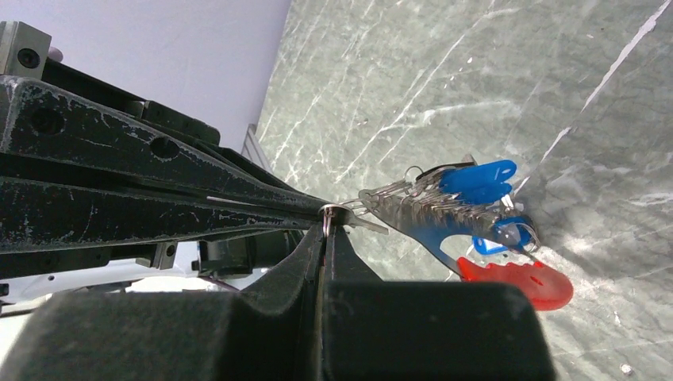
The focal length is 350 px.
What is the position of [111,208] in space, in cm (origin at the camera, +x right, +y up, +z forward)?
(-7.7, -0.6, 11.3)

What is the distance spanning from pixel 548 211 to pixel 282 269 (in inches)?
8.33

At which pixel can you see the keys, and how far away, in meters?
[476,179], 0.201 meters

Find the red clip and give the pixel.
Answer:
(516, 282)

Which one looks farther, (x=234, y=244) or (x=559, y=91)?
(x=234, y=244)

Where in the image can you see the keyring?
[328,213]

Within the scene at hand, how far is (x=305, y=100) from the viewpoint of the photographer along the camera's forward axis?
53.2cm

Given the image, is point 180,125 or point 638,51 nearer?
point 180,125

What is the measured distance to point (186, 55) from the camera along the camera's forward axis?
582 millimetres

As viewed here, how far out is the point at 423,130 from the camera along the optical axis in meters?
0.330

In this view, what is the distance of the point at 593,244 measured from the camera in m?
0.213

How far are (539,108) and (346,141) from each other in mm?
237

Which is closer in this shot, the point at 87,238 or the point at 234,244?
the point at 87,238

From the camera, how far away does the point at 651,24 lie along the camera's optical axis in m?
0.191

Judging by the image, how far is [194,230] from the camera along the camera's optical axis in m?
0.129

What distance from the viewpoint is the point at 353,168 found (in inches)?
16.72

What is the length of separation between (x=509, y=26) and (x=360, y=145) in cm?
19.9

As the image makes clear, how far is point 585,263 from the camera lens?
0.709 ft

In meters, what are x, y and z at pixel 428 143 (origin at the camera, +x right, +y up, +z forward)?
(0.081, 0.043, 0.325)

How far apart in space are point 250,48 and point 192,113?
0.168 metres
